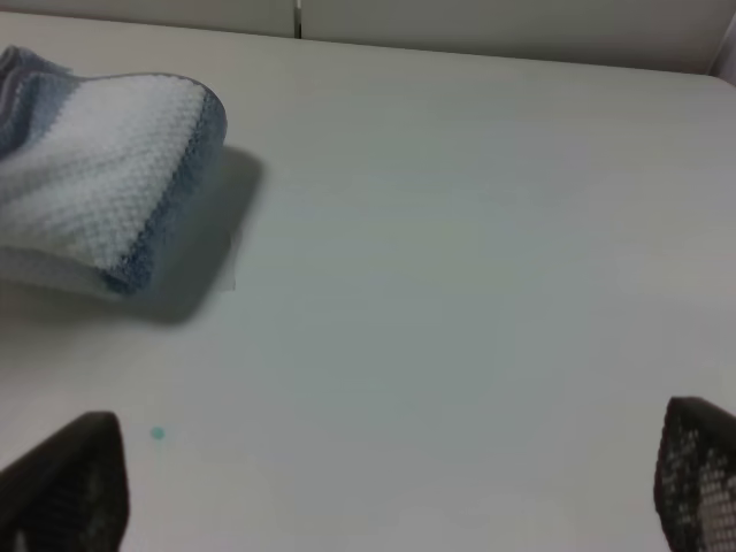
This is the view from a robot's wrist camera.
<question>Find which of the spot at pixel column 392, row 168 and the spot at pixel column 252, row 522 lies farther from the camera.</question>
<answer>the spot at pixel column 392, row 168</answer>
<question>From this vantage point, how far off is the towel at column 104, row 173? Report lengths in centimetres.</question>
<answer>43.2 centimeters</answer>
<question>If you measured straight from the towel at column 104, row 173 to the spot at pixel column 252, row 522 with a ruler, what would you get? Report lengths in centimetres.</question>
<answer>22.6 centimeters</answer>
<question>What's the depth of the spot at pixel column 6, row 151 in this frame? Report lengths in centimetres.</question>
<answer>44.8 centimeters</answer>
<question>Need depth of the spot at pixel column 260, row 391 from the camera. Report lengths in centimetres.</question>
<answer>42.0 centimeters</answer>
